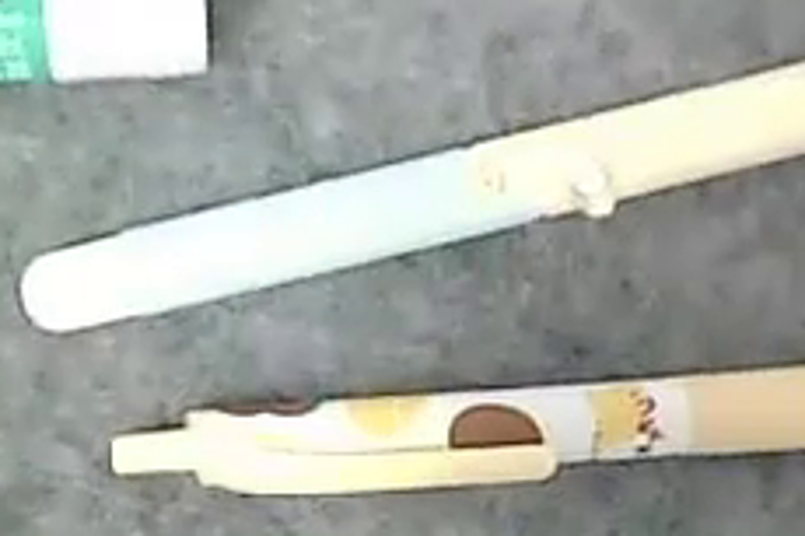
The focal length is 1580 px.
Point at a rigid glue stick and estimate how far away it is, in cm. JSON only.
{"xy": [64, 5], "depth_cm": 21.4}
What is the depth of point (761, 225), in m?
0.220
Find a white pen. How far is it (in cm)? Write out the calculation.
Location: (593, 162)
Opposite edges: (521, 135), (541, 217)
Apparent size = √((541 − 521)² + (217 − 135)²) = 84 px
Actual size ≈ 1.1 cm
Distance from the camera = focal length × actual size / apparent size = 1580 × 1.1 / 84 = 20.7 cm
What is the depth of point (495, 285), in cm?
22.1
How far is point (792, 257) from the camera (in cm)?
22.0
